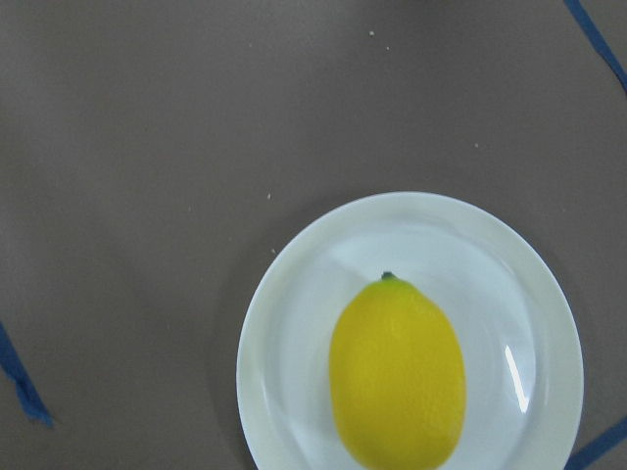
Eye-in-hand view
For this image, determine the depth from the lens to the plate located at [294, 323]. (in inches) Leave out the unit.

9.8

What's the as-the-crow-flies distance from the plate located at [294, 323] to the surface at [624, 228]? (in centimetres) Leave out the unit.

20.0

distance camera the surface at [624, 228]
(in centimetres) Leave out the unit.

26.5

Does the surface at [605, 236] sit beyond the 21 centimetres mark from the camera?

yes

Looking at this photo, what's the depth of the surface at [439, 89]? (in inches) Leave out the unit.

10.5

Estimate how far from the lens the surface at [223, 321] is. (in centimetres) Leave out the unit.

24.2

